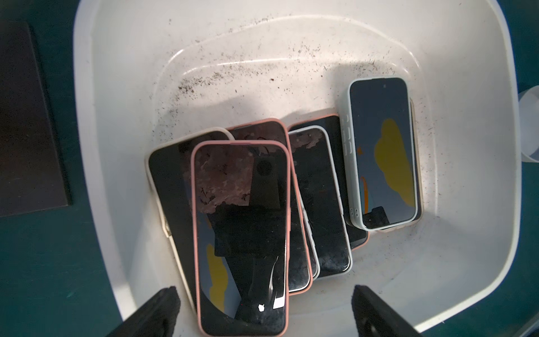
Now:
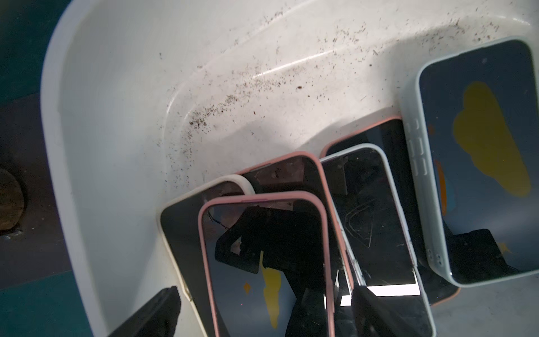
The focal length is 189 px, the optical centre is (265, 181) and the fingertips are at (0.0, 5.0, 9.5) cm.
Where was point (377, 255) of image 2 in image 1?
[318, 206]
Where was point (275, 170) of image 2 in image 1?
[253, 131]
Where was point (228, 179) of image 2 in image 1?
[217, 129]
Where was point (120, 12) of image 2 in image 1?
out of view
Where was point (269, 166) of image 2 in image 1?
[249, 126]
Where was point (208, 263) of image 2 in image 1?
[195, 189]
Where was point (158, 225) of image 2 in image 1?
[146, 165]
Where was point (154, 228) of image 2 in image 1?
[143, 167]
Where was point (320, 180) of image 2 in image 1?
[286, 140]
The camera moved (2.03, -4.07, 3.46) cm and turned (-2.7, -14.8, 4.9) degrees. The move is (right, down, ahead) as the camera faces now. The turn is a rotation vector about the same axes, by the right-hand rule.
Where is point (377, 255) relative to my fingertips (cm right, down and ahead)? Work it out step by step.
Match in image 1: (318, 206)
Lens distortion: small
Without the rotation = (318, 206) rotated by (2.7, 14.8, -4.9) degrees = (378, 192)
Parallax in y = 192 - 255 = -63 px
Pixels from centre = 192 - 181 = 11 px
Depth = (focal length · move down - pixels from centre · move ahead) / parallax = (189 · (-4.07) - 11 · 3.46) / (-63) = (-769.23 - 38.06) / (-63) = -807.29 / (-63) = 12.8 cm
Right of the camera ≈ 7.6 cm
Down from the camera ≈ 4.6 cm
From the fingertips = (right, down, depth) - fingertips = (7.6, 4.6, 12.8) - (0.0, 5.0, 9.5) = (7.6, -0.4, 3.3) cm
Between the fingers? no
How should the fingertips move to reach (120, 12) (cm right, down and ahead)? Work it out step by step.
Match in image 1: out of view, so can't triangulate
Depth by eye ≈ 8.2 cm
Right of the camera ≈ -6.3 cm
Down from the camera ≈ -6.9 cm
From the fingertips = (right, down, depth) - fingertips = (-6.3, -6.9, 8.2) - (0.0, 5.0, 9.5) = (-6.3, -11.9, -1.3) cm
Between the fingers? no
